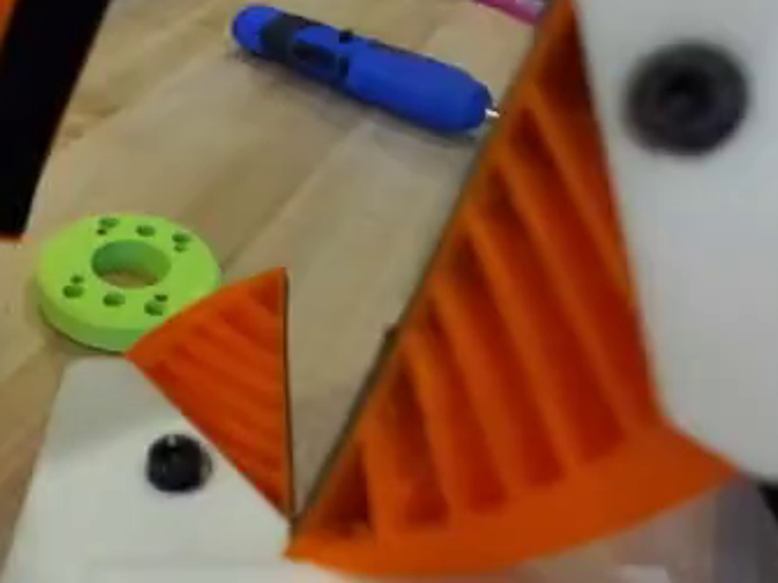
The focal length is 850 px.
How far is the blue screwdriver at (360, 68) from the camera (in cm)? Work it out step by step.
True span ~ 4.3 cm
Edge pixels: (350, 96), (371, 40)
Apparent span = sqrt((371 - 350)**2 + (96 - 40)**2) = 60 px
Depth = focal length * true span / apparent span = 850 * 4.3 / 60 = 60.9 cm
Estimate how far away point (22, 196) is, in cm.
18.9
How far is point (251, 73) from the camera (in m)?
0.645
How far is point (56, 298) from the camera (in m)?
0.384
